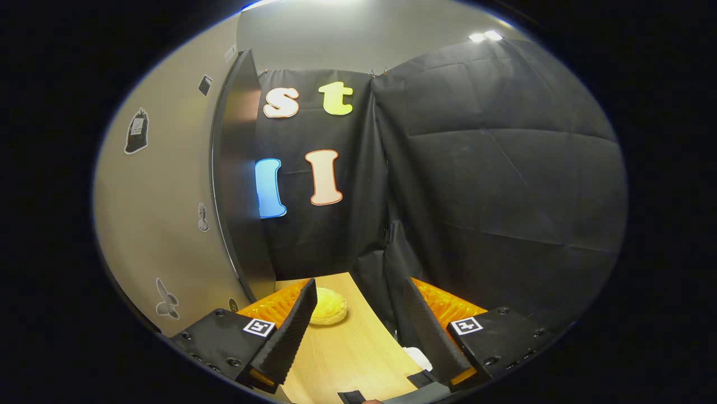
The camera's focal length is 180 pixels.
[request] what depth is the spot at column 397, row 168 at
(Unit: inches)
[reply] 31.3
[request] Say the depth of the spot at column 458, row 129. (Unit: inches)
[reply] 19.8
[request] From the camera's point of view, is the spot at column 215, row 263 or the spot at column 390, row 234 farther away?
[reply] spot at column 390, row 234
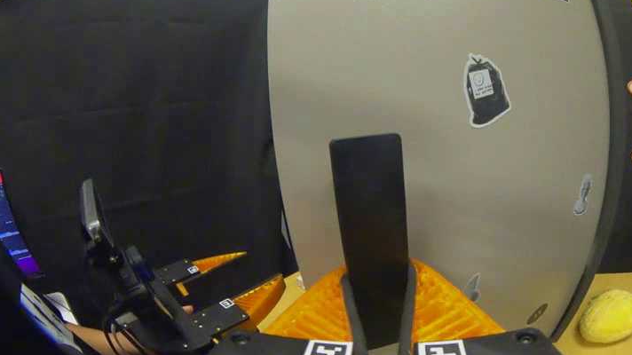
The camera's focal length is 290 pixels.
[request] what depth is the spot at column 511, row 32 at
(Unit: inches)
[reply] 5.0
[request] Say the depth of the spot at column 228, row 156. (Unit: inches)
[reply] 44.7
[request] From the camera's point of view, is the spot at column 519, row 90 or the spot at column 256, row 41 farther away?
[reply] spot at column 256, row 41
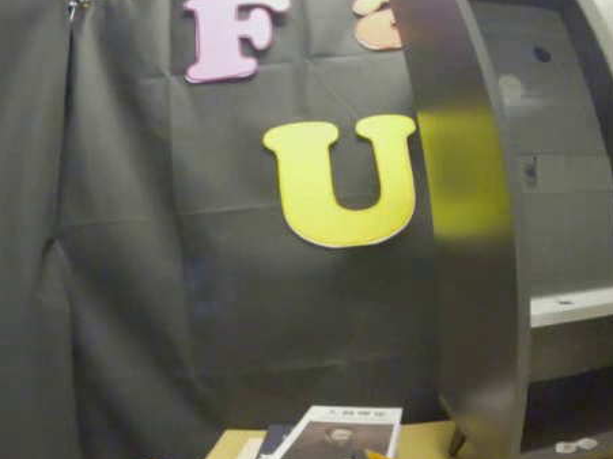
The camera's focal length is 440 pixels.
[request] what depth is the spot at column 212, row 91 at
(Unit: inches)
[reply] 41.0
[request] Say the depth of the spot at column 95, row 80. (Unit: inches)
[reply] 39.4
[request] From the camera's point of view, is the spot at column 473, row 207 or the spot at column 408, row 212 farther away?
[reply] spot at column 408, row 212
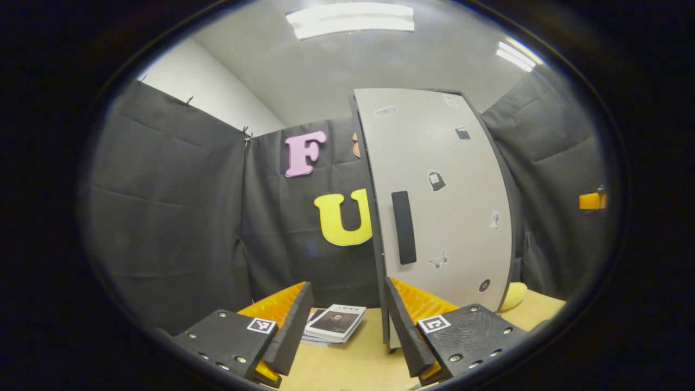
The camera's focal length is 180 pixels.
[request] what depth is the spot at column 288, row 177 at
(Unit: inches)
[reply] 42.6
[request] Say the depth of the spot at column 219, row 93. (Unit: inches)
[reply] 45.7
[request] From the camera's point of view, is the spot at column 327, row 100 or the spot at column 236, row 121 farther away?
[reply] spot at column 327, row 100
